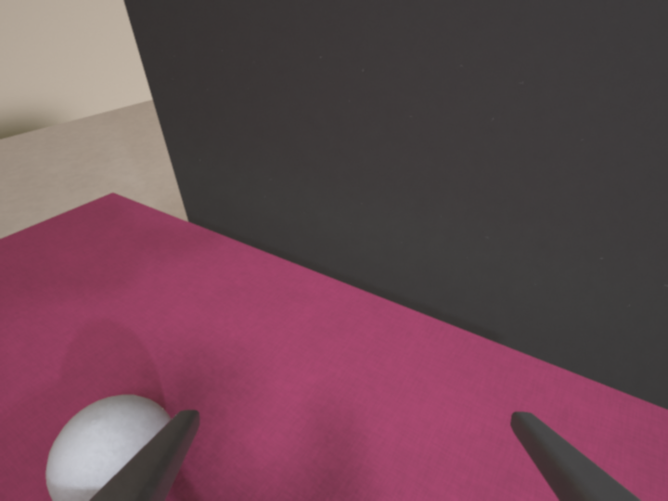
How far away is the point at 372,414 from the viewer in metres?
0.28

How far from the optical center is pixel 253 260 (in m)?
0.45

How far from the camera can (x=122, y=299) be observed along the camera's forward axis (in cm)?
40.4

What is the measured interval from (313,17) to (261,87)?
120 mm

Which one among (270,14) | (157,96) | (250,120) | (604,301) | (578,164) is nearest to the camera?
(578,164)

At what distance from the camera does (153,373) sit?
324 mm

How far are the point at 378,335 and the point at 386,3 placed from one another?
0.31 meters

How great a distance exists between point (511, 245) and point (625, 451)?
210mm

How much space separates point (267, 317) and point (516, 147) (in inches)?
11.21

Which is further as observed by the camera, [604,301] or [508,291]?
[508,291]

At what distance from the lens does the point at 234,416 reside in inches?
11.36

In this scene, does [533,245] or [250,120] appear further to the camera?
[250,120]

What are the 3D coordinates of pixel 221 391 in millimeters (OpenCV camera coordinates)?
(-89, 111, 307)

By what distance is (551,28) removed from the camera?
1.003 feet

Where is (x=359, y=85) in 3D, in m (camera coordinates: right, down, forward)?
(0.028, -0.179, 0.423)

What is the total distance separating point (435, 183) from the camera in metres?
0.43

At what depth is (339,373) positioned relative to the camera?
0.32 metres

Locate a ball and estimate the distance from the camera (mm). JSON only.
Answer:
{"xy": [100, 444], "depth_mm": 206}
